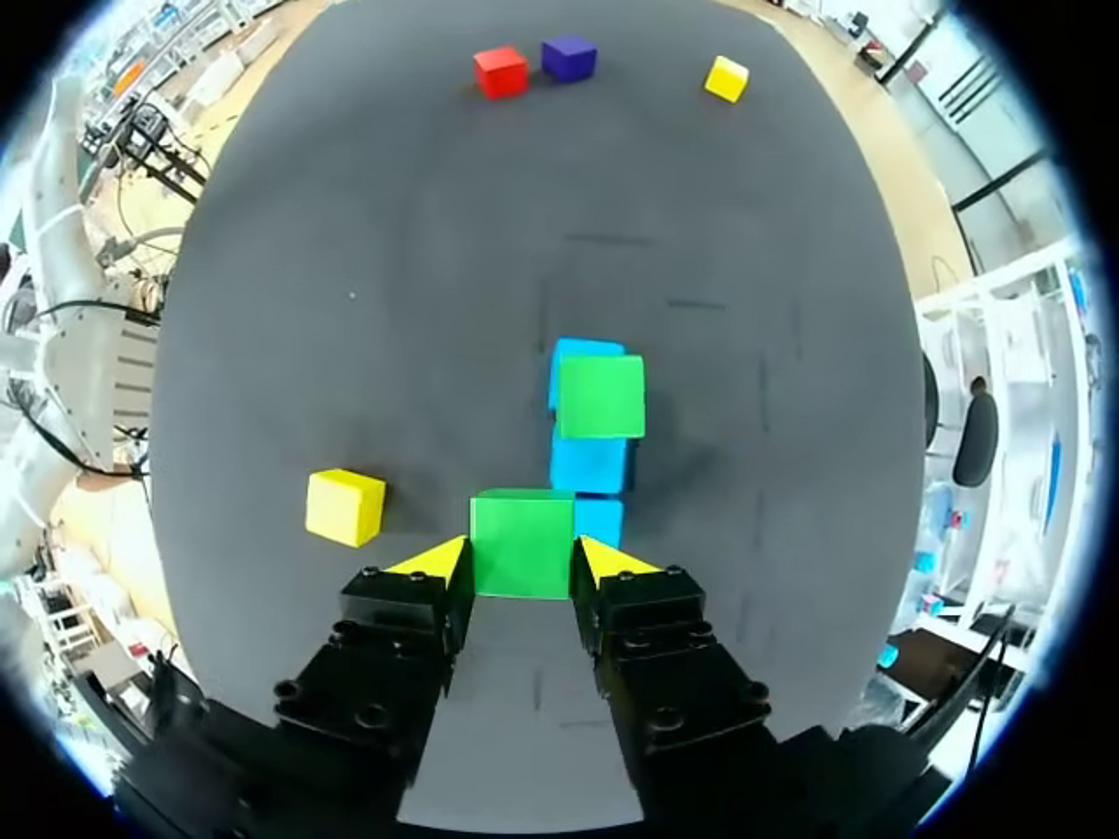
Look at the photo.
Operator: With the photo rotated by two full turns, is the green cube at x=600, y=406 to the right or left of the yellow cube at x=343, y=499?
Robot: right
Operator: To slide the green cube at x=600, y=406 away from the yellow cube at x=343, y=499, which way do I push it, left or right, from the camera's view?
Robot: right
